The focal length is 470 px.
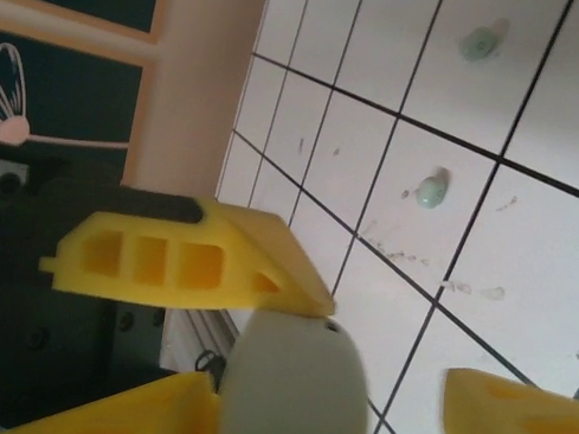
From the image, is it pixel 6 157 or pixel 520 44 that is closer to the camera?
pixel 6 157

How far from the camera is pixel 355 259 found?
37.8 cm

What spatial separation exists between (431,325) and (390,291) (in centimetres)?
4.6

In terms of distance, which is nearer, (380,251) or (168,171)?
(380,251)

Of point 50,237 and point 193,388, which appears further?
point 50,237

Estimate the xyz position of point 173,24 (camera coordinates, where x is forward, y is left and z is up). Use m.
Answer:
(0.616, 0.149, 0.249)

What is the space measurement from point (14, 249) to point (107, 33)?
558 millimetres

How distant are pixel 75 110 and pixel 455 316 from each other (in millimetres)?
537

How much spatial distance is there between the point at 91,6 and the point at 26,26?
0.08m

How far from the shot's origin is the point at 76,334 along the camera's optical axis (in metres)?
0.13

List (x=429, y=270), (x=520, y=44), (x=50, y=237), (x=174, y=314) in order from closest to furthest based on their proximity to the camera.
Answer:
(x=50, y=237)
(x=520, y=44)
(x=429, y=270)
(x=174, y=314)

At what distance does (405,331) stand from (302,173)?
0.652ft

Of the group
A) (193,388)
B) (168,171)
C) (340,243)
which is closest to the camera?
(193,388)

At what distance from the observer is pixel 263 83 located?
1.842ft

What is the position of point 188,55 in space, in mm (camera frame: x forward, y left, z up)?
(638, 134, 217)

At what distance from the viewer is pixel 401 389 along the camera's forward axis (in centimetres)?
32.0

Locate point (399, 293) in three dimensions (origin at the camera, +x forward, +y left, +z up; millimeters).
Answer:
(331, -79, -55)

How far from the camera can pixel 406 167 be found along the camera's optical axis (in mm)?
337

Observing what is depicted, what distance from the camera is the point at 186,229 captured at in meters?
0.11

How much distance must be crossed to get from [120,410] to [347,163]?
0.34 meters

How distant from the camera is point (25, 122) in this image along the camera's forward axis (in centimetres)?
59.6

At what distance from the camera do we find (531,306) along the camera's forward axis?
24.3 centimetres

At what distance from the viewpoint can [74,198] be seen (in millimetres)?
111
